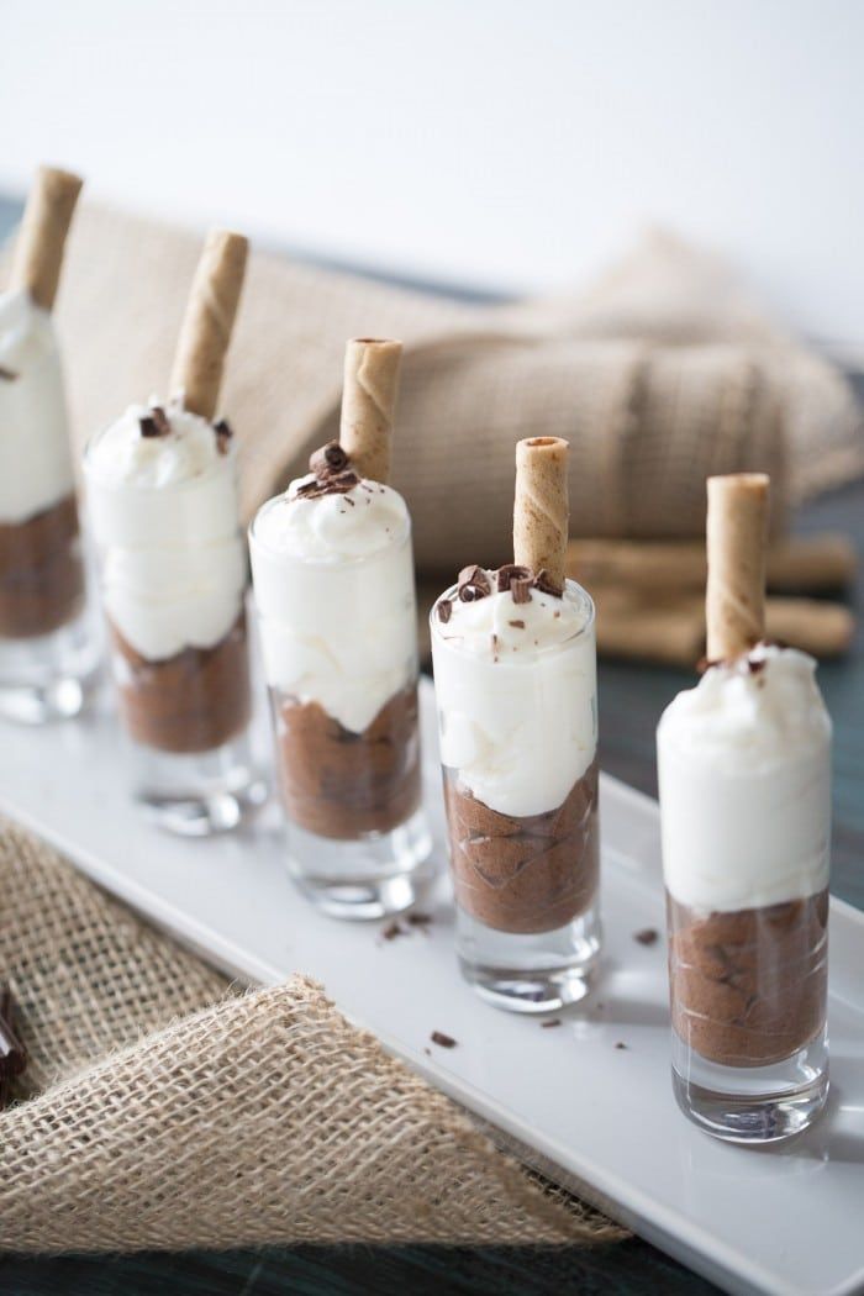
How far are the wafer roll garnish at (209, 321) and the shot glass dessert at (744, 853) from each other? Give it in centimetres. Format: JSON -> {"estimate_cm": 22.0}
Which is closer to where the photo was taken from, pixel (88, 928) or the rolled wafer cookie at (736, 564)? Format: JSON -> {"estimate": "rolled wafer cookie at (736, 564)"}
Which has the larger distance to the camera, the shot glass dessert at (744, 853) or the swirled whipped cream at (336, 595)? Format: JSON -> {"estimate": "swirled whipped cream"}
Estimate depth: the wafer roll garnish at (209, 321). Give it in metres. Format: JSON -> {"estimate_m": 0.673}
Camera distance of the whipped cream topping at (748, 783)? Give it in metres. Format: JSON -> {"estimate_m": 0.539}
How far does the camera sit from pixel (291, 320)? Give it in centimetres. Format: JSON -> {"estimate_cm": 89.9}
